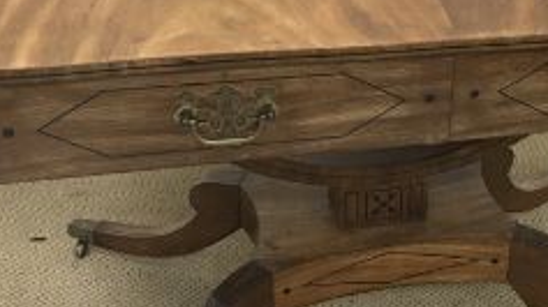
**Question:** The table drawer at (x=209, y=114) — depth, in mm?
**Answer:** 1484 millimeters

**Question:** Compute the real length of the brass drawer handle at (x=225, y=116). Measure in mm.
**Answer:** 93 millimeters

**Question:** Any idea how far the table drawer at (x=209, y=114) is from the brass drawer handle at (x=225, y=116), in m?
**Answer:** 0.015 meters

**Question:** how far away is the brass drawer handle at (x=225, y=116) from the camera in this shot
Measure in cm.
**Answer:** 148.7 centimeters

